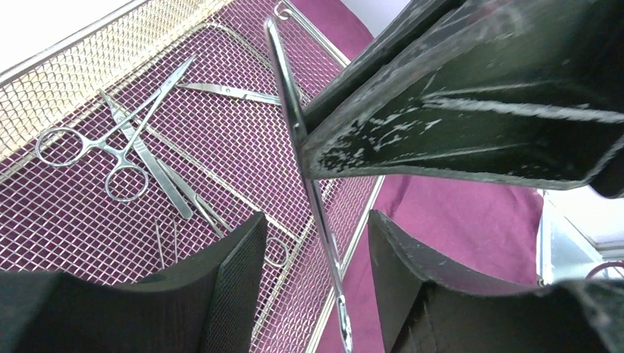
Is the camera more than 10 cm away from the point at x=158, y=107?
Yes.
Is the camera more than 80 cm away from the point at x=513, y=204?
No.
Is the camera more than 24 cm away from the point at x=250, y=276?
No.
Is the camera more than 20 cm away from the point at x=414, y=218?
Yes.
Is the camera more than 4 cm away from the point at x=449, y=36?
Yes.
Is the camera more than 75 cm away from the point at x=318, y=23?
No.
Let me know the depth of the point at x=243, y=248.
~9.8 cm.
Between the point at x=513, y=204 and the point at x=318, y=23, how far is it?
~44.9 cm.
